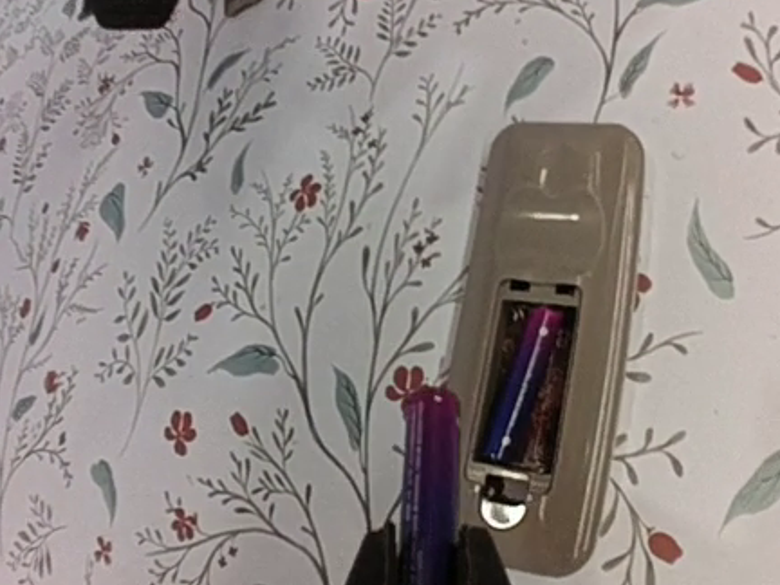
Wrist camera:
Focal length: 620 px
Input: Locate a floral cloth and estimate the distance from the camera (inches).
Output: (123, 360), 9 in
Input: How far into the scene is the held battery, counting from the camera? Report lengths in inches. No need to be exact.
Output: 4 in
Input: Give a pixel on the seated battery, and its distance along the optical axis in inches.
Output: (522, 385), 6 in
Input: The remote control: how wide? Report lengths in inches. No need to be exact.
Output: 2 in
